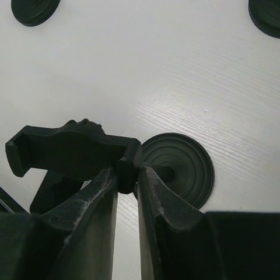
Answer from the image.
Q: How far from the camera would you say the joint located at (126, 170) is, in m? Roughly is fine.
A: 0.13 metres.
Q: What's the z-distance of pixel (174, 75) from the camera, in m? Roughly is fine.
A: 0.36 metres.
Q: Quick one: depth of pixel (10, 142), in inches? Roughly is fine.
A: 6 inches.
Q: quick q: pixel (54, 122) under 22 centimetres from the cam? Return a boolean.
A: False
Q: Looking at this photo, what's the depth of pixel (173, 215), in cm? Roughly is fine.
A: 8 centimetres.
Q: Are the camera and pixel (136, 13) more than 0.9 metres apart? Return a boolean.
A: False
